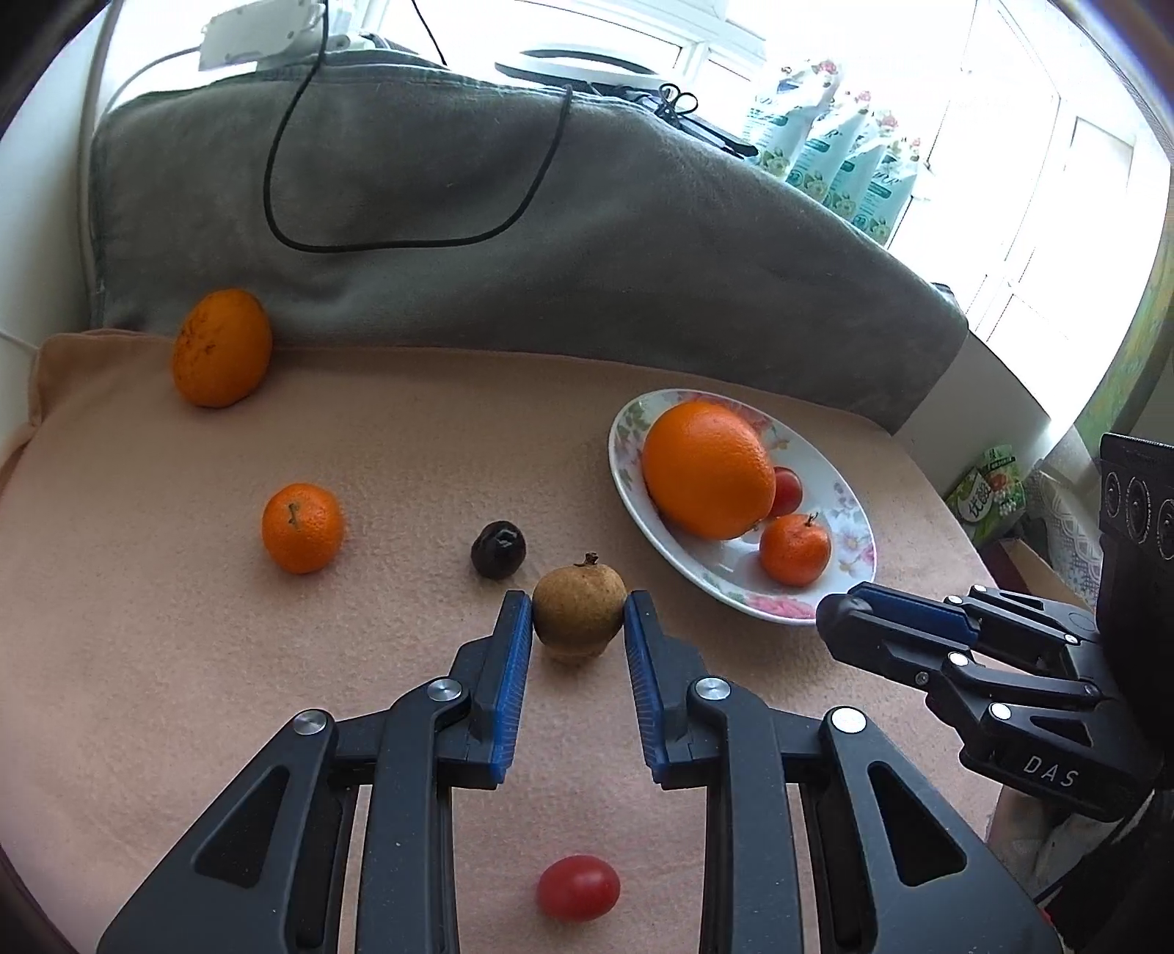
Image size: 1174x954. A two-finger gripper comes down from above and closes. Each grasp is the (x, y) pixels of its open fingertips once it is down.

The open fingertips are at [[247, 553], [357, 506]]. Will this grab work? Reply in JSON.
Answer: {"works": true}

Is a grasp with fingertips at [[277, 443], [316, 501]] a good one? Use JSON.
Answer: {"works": false, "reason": "finger_hits_object"}

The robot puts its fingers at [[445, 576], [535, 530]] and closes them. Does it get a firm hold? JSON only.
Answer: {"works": true}

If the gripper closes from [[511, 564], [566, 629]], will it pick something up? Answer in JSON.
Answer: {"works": false, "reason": "finger_hits_object"}

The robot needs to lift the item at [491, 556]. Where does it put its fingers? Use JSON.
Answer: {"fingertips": [[449, 545], [547, 569]]}

